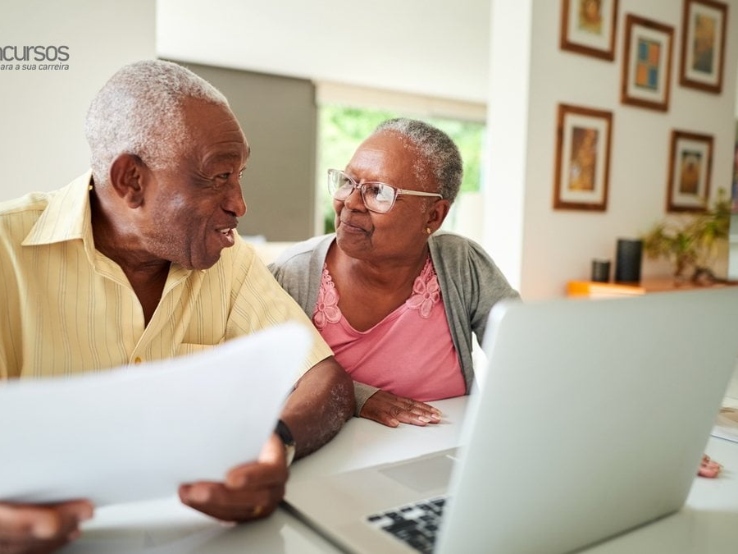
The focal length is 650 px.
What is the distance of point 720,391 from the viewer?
0.76 metres

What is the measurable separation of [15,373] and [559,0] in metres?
3.18

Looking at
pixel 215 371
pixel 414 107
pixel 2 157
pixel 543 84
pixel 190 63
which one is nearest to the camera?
pixel 215 371

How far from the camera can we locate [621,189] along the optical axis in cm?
378

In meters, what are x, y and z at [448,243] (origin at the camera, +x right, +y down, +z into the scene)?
(0.20, -0.09, 1.66)

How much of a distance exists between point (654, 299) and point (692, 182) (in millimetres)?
3972

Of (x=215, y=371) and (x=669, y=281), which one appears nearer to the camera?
(x=215, y=371)

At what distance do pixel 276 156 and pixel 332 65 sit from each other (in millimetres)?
1226

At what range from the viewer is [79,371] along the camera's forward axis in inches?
41.3

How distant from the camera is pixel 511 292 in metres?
1.60

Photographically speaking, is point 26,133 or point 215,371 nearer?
point 215,371

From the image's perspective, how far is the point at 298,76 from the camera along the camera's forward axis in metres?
7.17

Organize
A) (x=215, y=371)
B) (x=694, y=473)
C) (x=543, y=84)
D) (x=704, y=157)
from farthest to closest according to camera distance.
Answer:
(x=704, y=157) > (x=543, y=84) > (x=694, y=473) > (x=215, y=371)

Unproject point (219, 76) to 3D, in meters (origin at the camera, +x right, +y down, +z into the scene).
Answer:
(-1.55, -2.07, 6.70)

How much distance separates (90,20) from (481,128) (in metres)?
7.29

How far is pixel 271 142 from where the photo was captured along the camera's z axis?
7.22 m

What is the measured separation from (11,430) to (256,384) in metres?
0.18

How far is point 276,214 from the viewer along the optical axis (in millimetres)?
7147

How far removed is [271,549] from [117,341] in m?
0.55

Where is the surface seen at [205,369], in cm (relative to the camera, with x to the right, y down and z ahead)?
(-13, 7, 51)

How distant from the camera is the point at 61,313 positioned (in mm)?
1031

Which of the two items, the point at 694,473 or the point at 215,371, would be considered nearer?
the point at 215,371

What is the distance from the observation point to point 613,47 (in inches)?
141
